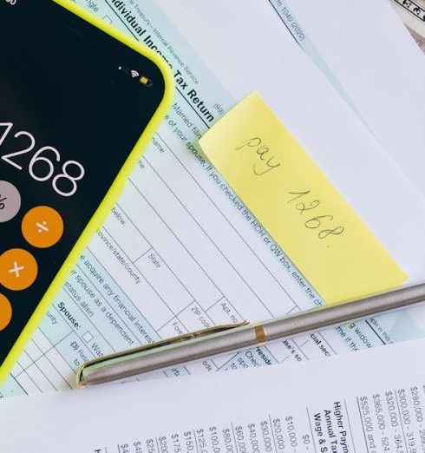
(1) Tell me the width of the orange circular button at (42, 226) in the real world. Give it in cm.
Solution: Roughly 1.2 centimetres
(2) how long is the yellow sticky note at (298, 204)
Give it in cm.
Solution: Roughly 7.2 centimetres
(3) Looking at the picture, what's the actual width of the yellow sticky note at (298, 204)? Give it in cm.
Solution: Roughly 2.4 centimetres
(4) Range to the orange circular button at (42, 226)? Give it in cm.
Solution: Roughly 32.0 centimetres
